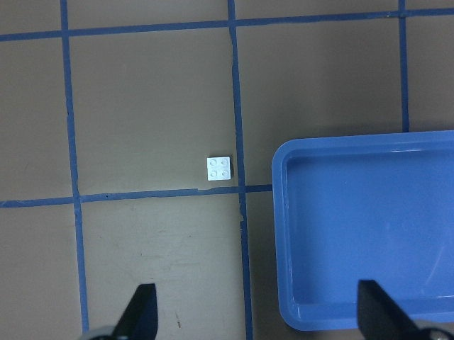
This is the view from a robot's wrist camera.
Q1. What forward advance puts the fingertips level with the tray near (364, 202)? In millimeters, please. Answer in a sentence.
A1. The forward offset of the tray from the gripper's fingertips along the gripper's axis is 318 millimeters.

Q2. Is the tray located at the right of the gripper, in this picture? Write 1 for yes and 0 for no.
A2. 1

